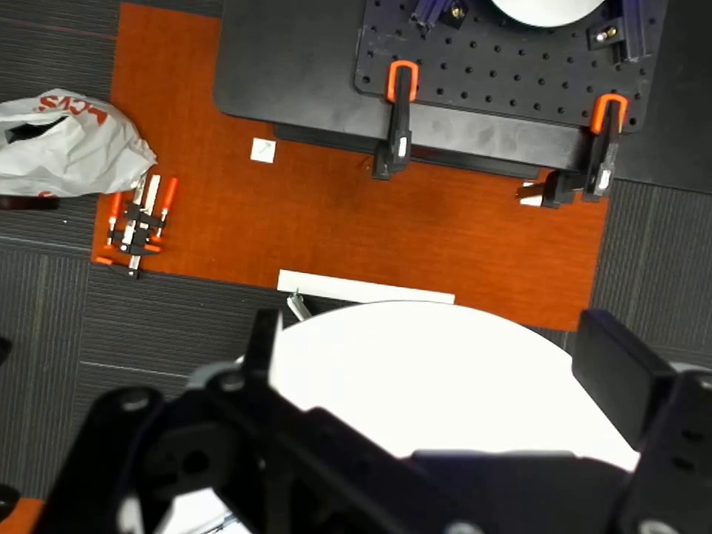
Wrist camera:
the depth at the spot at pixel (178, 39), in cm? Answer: Around 123.6 centimeters
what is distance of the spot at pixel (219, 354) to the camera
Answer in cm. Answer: Around 131.0 centimeters
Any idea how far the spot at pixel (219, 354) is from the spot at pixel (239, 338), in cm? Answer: Around 6.3 centimeters
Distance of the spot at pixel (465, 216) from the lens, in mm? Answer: Around 1358 millimeters
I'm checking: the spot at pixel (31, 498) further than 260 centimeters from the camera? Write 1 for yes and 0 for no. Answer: 0
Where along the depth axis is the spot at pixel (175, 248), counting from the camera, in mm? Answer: Around 1282 millimeters
